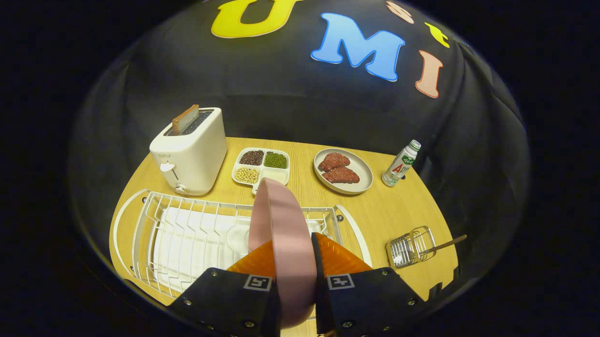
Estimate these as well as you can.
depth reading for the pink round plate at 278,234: 3.5 inches.
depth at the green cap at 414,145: 15.3 inches.
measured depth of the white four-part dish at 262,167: 17.0 inches.
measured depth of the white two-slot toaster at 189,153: 9.4 inches.
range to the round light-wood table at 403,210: 16.2 inches.
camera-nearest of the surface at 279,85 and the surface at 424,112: The surface at 279,85.
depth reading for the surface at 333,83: 19.2 inches.
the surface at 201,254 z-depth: 8.6 inches.
